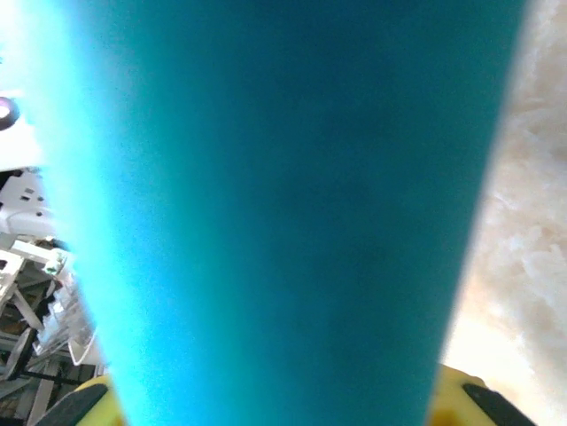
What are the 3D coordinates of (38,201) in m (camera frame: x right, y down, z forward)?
(-0.290, -0.018, 0.408)

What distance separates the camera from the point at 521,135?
13.57 inches

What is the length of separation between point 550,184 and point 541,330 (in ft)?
0.424

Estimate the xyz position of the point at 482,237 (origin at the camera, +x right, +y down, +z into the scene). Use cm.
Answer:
(18.8, 1.9, 32.7)

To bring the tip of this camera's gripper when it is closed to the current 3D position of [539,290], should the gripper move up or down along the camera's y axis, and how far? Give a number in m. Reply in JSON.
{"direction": "down", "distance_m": 0.024}

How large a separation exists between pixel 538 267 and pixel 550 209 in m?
0.053

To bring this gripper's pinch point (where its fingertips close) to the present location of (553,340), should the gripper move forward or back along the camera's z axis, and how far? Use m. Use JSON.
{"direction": "forward", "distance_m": 0.163}

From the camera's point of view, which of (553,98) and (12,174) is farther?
(12,174)

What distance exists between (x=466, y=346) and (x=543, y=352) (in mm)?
54

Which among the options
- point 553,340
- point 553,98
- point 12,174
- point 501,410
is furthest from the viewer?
point 12,174

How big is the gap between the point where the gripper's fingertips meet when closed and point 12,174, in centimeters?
45.9

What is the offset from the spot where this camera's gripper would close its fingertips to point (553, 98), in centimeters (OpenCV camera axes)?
(26.4, -15.1, 24.5)

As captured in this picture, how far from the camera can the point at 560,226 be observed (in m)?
0.285

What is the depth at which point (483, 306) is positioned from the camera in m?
0.300

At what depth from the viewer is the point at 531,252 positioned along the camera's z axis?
11.48 inches

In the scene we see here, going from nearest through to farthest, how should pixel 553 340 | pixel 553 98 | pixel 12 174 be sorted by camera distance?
pixel 553 340 < pixel 553 98 < pixel 12 174

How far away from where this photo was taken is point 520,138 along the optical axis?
1.124 ft

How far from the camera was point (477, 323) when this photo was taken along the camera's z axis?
0.297 m

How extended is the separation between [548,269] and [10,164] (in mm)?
471

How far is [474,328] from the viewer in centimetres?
29.6

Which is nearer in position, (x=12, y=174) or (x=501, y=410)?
(x=501, y=410)

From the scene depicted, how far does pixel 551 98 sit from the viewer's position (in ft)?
1.115

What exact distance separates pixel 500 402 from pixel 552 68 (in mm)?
419

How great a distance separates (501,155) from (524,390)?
21.6 cm

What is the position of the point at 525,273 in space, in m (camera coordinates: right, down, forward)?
(0.202, 0.047, 0.287)

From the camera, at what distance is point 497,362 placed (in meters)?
0.274
